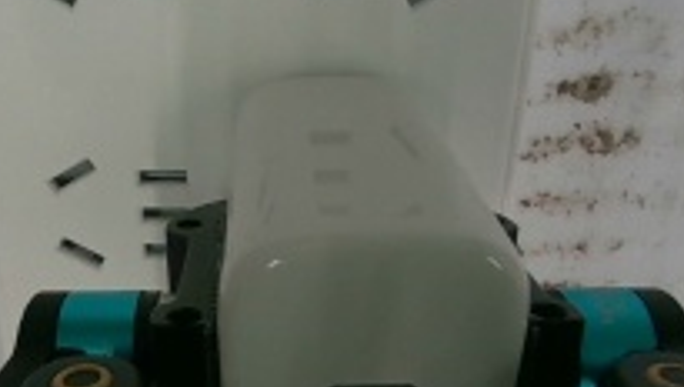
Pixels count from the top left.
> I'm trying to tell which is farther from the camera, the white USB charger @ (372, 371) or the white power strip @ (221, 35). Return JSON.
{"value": "white power strip"}
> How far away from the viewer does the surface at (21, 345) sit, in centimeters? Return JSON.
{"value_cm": 7.8}
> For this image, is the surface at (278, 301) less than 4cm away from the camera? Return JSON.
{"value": false}
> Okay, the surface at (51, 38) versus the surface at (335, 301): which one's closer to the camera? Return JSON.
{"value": "surface at (335, 301)"}
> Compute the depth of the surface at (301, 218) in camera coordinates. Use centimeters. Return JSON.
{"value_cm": 6.6}
